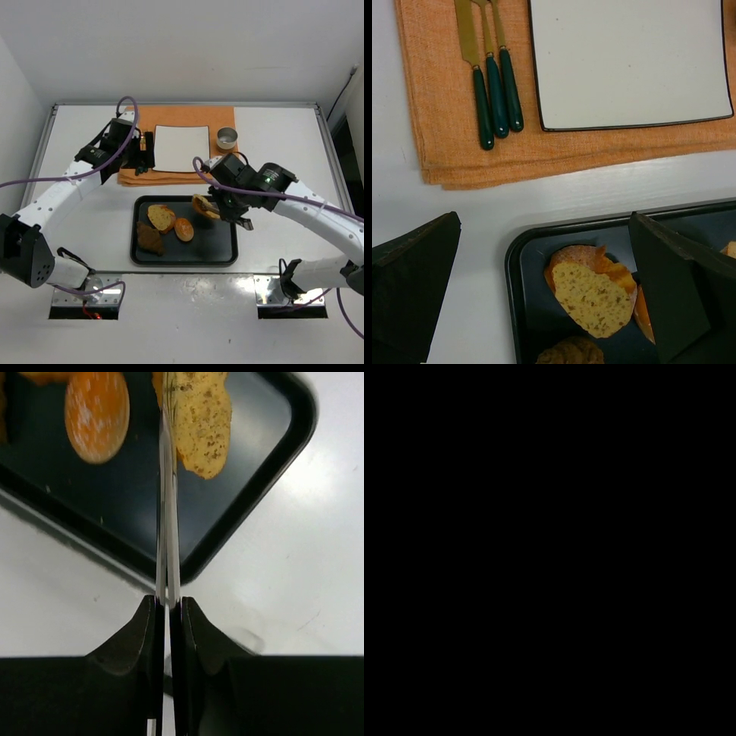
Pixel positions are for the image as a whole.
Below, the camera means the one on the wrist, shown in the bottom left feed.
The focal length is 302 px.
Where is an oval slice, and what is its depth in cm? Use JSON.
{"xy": [203, 416], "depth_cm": 19.9}
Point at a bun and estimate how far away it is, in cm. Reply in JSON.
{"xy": [96, 412], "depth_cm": 24.5}
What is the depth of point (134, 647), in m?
0.083
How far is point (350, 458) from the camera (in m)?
0.294
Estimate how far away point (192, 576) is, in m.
0.335
